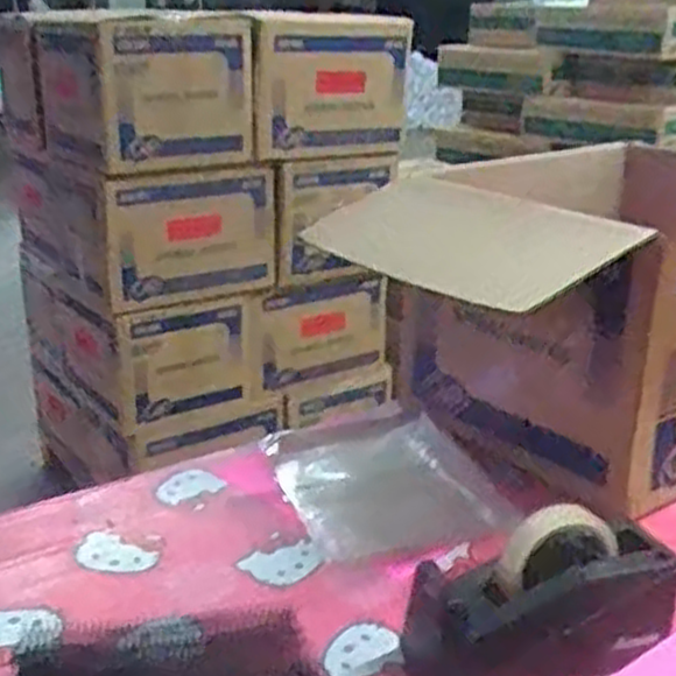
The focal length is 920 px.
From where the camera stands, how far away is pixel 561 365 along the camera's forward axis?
968mm

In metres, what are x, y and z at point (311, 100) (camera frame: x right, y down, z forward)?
(-0.065, -0.577, 2.244)

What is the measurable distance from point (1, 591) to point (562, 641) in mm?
483

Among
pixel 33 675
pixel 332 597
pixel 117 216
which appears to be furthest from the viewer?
pixel 117 216

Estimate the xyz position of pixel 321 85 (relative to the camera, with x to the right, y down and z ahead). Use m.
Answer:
(-0.042, -0.610, 2.234)

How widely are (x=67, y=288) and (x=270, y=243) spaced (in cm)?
71.7

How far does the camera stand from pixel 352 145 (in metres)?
2.406

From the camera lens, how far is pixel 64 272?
8.573ft

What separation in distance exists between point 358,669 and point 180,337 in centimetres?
163.2

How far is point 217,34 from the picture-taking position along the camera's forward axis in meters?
2.093

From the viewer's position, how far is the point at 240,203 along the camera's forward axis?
2.252m

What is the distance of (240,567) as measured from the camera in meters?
0.858

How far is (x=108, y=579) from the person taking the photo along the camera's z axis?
32.68 inches

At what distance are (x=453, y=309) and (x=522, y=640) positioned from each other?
436mm

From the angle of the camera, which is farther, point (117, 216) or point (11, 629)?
point (117, 216)

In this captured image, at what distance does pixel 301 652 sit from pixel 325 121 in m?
1.776

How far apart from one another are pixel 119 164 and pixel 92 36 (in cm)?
28.7

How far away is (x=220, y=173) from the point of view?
219.0cm

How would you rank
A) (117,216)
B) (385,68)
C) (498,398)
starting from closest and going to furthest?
(498,398), (117,216), (385,68)

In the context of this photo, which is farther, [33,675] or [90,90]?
[90,90]

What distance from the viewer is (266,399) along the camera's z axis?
2468mm

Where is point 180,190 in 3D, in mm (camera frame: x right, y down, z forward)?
(-373, -348, 2158)

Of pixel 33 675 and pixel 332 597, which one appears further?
pixel 332 597
